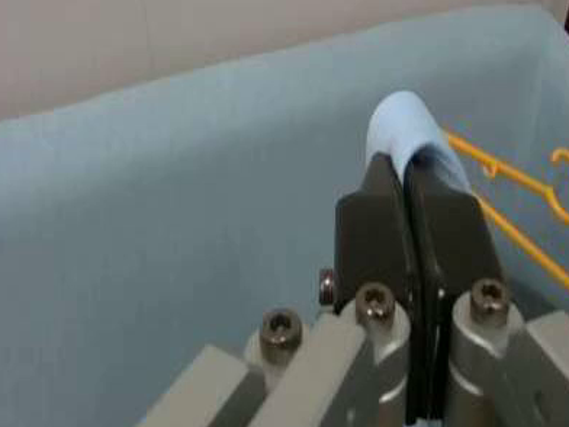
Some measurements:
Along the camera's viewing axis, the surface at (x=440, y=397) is 10.2 centimeters out.
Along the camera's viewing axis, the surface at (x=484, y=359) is 8.7 centimeters out.
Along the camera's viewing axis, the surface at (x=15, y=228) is 48.7 centimeters out.
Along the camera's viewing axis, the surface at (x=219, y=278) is 60.2 centimeters out.
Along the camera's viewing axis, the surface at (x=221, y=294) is 61.3 centimeters out.
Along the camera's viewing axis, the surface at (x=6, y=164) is 48.0 centimeters out.
